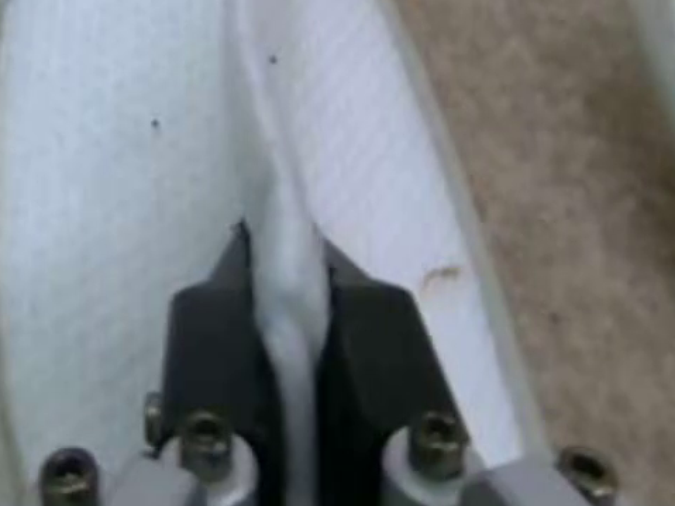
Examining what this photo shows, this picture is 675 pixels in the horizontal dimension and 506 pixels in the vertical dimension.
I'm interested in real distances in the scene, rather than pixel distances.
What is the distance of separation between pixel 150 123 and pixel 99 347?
0.043 meters

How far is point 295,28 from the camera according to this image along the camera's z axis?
0.172m

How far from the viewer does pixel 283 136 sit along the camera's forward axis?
0.477 feet

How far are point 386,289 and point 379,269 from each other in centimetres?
4.1

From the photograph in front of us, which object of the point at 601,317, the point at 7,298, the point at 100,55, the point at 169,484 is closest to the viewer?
the point at 169,484

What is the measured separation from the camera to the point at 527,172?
20.3cm

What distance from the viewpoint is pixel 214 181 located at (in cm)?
15.1

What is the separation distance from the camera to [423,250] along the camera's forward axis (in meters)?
0.167

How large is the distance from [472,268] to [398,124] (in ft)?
0.108

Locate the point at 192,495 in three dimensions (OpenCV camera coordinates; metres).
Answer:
(-0.017, 0.022, 0.078)

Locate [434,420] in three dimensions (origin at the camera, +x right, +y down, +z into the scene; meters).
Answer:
(0.013, 0.017, 0.095)

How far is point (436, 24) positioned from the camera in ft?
0.718

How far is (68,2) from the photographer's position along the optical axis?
0.159 metres

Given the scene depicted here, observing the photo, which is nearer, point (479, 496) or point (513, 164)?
point (479, 496)

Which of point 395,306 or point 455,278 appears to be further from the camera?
point 455,278

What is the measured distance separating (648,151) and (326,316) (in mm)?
145

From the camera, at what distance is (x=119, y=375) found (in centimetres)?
13.1

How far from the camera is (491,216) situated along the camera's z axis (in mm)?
191

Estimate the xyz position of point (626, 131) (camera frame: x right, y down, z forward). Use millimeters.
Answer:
(86, -27, 224)

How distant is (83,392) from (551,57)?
0.169 m

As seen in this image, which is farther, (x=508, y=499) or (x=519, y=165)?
(x=519, y=165)

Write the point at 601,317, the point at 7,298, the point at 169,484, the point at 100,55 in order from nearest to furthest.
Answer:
the point at 169,484 → the point at 7,298 → the point at 100,55 → the point at 601,317

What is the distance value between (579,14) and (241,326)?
179mm
